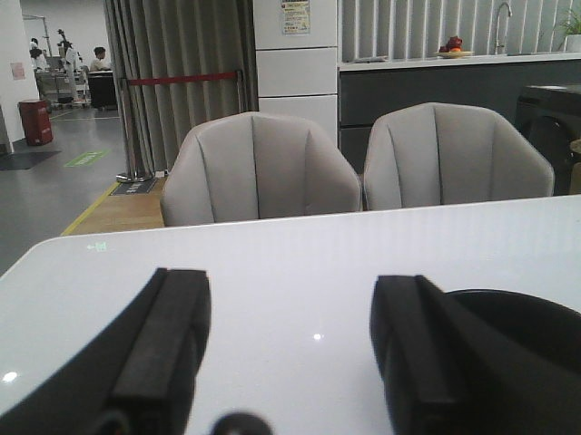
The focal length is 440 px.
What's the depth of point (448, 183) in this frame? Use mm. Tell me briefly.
About 1219 mm.

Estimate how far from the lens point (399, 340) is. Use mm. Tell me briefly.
Close to 90 mm.

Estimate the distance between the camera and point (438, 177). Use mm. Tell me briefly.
Somewhere near 1222 mm.

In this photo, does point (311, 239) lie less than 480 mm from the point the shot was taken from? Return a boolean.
False

